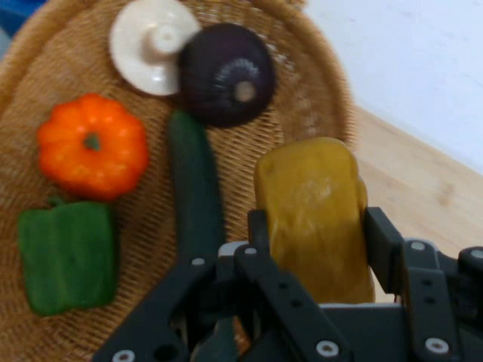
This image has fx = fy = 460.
Q1. After the wrist spins the camera 360 degrees about its viewing axis, where does the green pepper at (66, 240) appear, left or right?
A1. left

Q2. In standard image coordinates, is the x value of the orange pumpkin less than half the image width?
A2. yes

